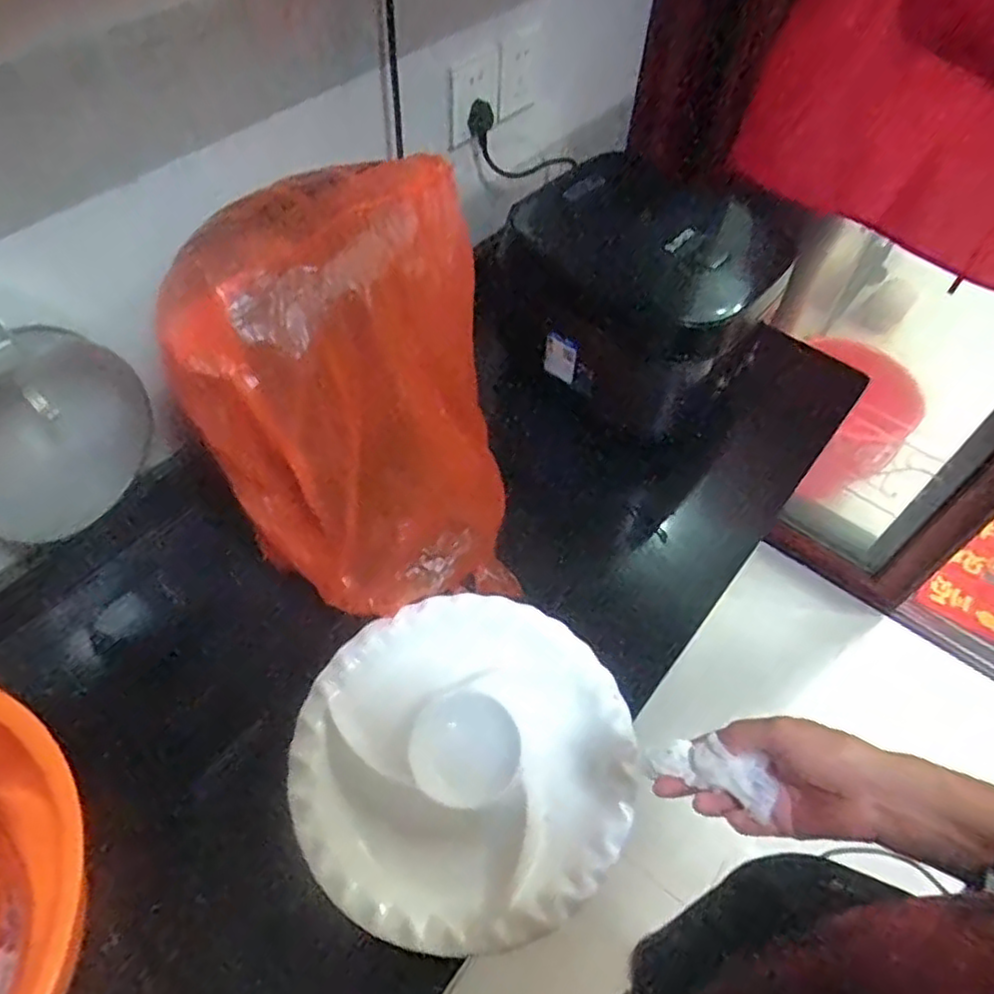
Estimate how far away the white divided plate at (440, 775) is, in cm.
61.0
